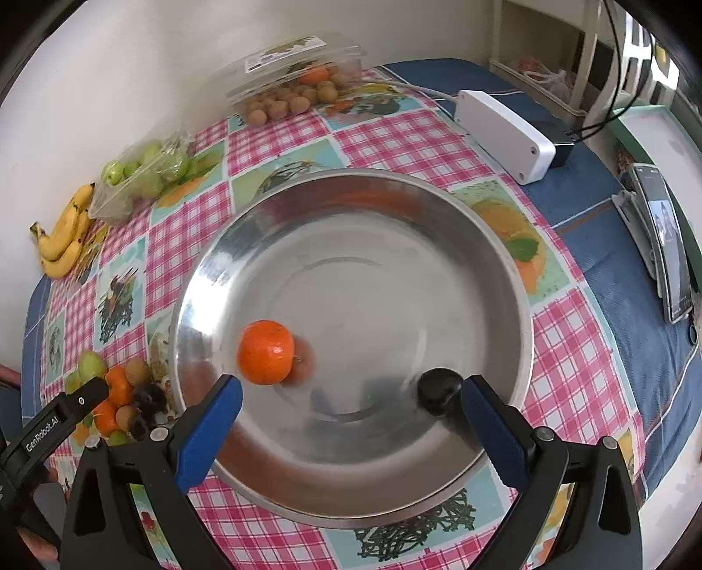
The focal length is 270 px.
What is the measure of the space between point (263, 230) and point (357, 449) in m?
0.175

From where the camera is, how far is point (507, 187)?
0.657ft

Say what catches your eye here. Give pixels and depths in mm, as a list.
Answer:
- steel bowl (505, 272): 141 mm
- dark plum (439, 390): 136 mm
- orange mandarin (266, 352): 145 mm

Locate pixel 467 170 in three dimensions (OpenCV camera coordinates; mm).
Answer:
(111, -122, 213)

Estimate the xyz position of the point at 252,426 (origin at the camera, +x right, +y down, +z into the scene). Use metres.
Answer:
(-0.067, 0.087, 0.163)

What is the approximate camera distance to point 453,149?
0.736 feet

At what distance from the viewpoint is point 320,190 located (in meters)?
0.196

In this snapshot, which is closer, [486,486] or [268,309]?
[486,486]

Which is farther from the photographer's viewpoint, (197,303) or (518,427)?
(197,303)

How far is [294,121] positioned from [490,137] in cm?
23.5

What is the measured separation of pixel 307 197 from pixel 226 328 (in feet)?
0.392

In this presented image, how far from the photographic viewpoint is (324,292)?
192mm

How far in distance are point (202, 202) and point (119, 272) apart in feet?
0.489

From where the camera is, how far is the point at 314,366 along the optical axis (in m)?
0.175

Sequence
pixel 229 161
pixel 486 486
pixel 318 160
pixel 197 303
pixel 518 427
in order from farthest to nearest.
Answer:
1. pixel 229 161
2. pixel 318 160
3. pixel 197 303
4. pixel 486 486
5. pixel 518 427

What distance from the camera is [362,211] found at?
0.201 metres

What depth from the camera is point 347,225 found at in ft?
0.670

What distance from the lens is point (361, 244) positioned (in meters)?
0.199
